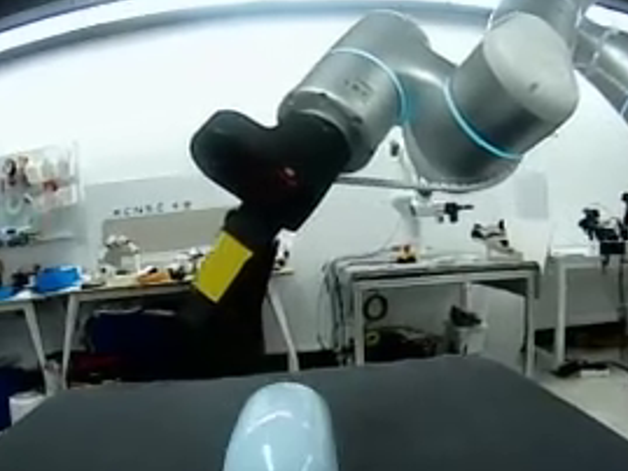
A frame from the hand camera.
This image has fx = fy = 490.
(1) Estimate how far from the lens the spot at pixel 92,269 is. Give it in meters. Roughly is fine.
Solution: Approx. 3.0 m
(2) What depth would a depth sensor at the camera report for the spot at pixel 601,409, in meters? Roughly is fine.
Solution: Approx. 2.2 m
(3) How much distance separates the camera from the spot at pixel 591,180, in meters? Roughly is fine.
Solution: Approx. 3.2 m
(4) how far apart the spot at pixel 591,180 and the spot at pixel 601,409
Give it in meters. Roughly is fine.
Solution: Approx. 1.8 m
